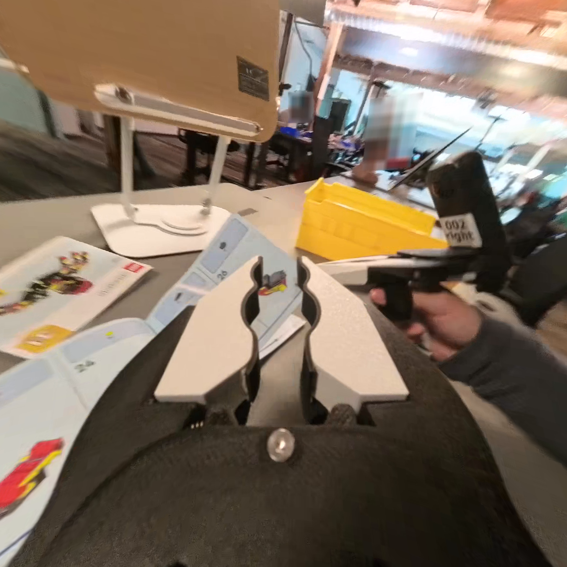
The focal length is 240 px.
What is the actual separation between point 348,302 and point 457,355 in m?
0.181

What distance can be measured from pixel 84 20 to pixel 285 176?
442.8 centimetres

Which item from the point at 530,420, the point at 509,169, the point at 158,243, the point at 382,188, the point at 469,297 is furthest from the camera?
the point at 509,169

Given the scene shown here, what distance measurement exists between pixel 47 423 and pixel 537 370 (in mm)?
365

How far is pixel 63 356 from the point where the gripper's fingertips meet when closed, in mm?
171

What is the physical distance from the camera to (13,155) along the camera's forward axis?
2188 millimetres

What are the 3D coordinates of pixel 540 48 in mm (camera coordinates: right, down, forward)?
(3931, -3601, 3642)

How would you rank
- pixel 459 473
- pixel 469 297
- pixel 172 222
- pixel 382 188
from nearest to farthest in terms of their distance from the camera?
pixel 459 473 → pixel 172 222 → pixel 469 297 → pixel 382 188

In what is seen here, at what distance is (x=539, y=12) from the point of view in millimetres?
3588

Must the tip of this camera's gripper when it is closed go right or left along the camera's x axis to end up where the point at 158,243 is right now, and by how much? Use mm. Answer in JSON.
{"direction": "left", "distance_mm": 176}

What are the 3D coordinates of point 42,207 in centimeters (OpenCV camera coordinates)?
(-34.1, -10.8, 33.8)

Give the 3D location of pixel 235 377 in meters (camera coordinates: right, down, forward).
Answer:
(-0.014, 0.027, 0.068)

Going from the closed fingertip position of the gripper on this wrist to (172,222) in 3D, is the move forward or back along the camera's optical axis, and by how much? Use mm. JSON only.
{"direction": "forward", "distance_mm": 225}

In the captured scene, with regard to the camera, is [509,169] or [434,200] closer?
[434,200]

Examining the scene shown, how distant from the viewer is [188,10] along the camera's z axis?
272 mm

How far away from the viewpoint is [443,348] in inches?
8.70

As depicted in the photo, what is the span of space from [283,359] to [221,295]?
0.154m

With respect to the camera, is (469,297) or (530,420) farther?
(469,297)

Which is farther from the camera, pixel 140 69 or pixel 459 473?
pixel 140 69

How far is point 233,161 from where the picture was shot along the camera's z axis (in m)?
3.938

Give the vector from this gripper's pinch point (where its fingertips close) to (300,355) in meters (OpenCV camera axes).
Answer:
(0.017, 0.089, 0.092)

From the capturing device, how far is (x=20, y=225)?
29.2 centimetres

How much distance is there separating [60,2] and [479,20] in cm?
645.5

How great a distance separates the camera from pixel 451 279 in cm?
19.2

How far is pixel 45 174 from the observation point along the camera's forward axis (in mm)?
2040

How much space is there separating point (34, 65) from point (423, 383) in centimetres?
34.2

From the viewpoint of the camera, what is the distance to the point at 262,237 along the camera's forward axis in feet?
0.676
